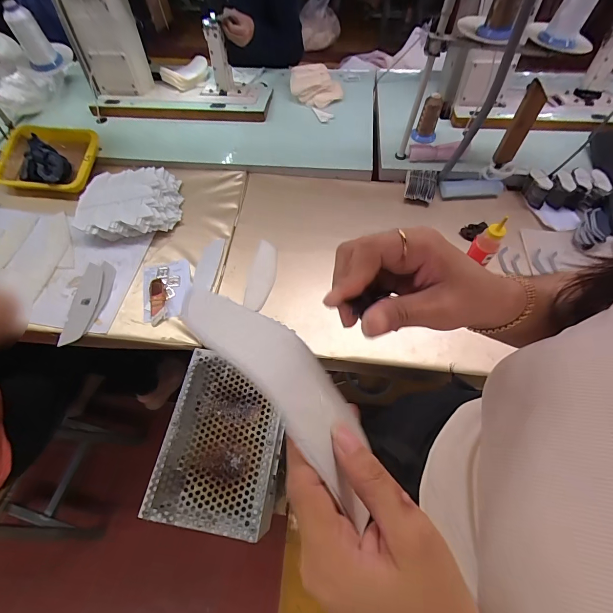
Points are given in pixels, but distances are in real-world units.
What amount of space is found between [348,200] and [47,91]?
98.9cm

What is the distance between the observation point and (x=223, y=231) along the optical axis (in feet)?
2.639

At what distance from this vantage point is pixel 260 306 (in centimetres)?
69.6

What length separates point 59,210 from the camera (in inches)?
34.07

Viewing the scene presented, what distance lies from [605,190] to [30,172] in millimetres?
1410

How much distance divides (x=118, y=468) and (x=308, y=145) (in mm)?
1385

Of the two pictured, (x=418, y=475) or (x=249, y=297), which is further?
(x=249, y=297)

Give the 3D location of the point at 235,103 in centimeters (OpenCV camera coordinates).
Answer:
(-21.3, -61.1, 98.4)

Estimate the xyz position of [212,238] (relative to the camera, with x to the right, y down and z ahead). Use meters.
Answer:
(-0.230, -0.167, 0.795)

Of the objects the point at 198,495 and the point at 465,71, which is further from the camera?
the point at 465,71

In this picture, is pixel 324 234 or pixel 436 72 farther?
pixel 436 72

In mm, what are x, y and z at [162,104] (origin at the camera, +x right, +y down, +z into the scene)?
(-430, -604, 977)

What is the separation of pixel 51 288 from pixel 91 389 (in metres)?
0.693

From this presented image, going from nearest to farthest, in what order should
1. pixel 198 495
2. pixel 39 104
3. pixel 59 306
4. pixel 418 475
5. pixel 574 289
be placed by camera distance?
pixel 574 289 < pixel 418 475 < pixel 198 495 < pixel 59 306 < pixel 39 104

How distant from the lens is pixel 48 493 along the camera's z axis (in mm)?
1128

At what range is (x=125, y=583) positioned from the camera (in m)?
1.047

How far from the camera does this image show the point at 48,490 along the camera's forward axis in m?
1.129

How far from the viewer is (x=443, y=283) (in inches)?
7.79

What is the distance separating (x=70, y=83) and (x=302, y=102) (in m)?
0.817

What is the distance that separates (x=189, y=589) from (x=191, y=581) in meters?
0.022

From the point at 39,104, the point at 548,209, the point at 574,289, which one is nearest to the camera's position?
the point at 574,289

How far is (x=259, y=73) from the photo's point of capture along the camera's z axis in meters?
1.088

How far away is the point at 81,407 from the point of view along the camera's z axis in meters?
1.227
